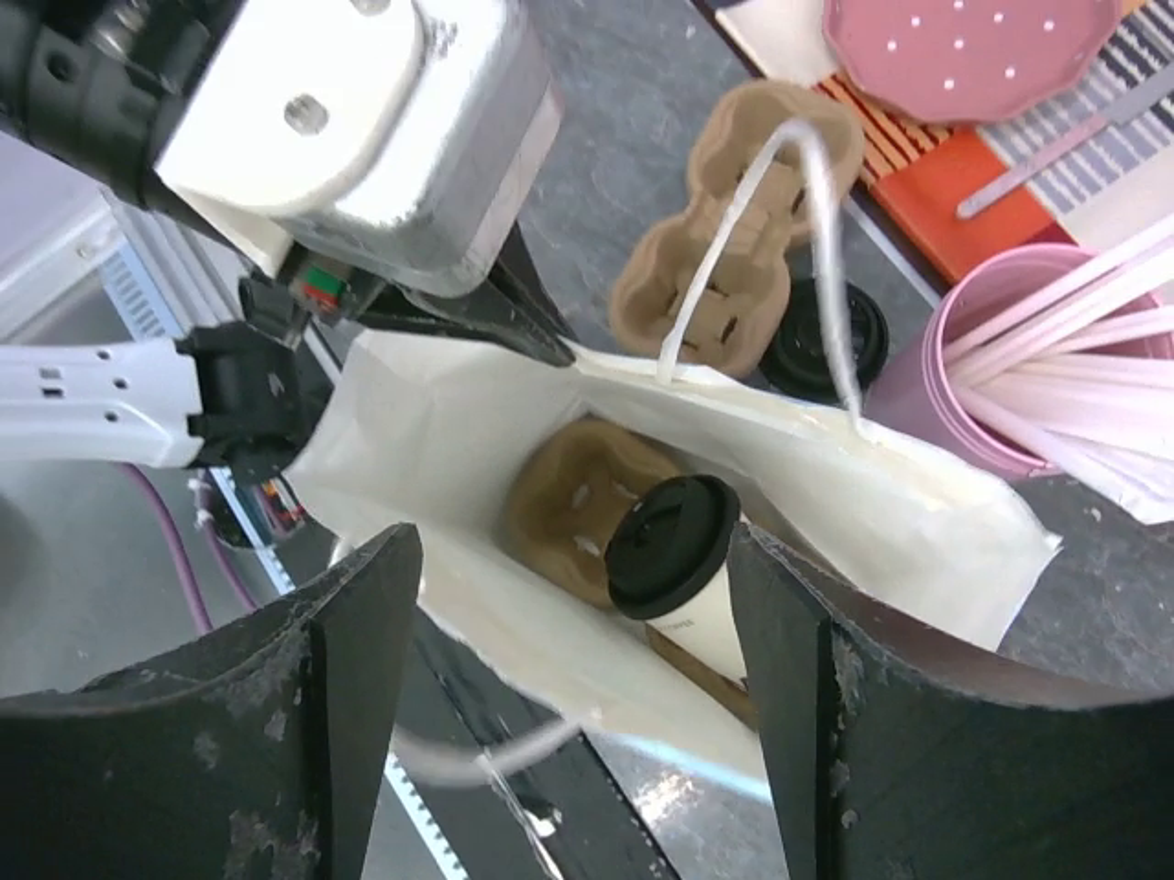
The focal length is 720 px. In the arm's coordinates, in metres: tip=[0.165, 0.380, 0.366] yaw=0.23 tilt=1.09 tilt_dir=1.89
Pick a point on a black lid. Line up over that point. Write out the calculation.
Black lid: pixel (670, 545)
Going straight down, the gripper lands at: (652, 577)
Offset right in the picture ≈ 0.010 m
Offset up in the picture ≈ 0.016 m
Picture right, in the arm's axes = (cos(yaw), sin(yaw)) = (cos(0.23), sin(0.23)) = (0.974, 0.228)
Picture up, in the arm's axes = (-sin(yaw), cos(yaw)) = (-0.228, 0.974)
Move = offset right * picture right + offset up * picture up = 0.010 * (0.974, 0.228) + 0.016 * (-0.228, 0.974) = (0.006, 0.018) m
Goal = tip + move = (0.165, 0.380) + (0.006, 0.018) = (0.171, 0.398) m
Distance to move = sqrt(0.006^2 + 0.018^2) = 0.019 m
Lined up already (within 0.02 m)? 0.019 < 0.02, so yes
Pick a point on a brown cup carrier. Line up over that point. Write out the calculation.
Brown cup carrier: pixel (730, 329)
Going straight down, the gripper lands at: (652, 577)
Offset right in the picture ≈ 0.052 m
Offset up in the picture ≈ 0.172 m
Picture right, in the arm's axes = (cos(yaw), sin(yaw)) = (cos(0.23), sin(0.23)) = (0.974, 0.228)
Picture up, in the arm's axes = (-sin(yaw), cos(yaw)) = (-0.228, 0.974)
Move = offset right * picture right + offset up * picture up = 0.052 * (0.974, 0.228) + 0.172 * (-0.228, 0.974) = (0.011, 0.179) m
Goal = tip + move = (0.165, 0.380) + (0.011, 0.179) = (0.176, 0.559) m
Distance to move = sqrt(0.011^2 + 0.179^2) = 0.179 m
Lined up already (within 0.02 m)? 0.179 >= 0.02, so no
